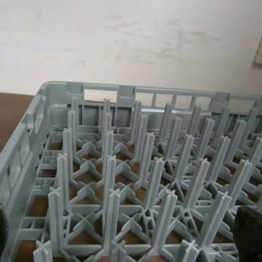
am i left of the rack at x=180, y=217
Yes.

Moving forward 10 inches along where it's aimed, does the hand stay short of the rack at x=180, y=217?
No.

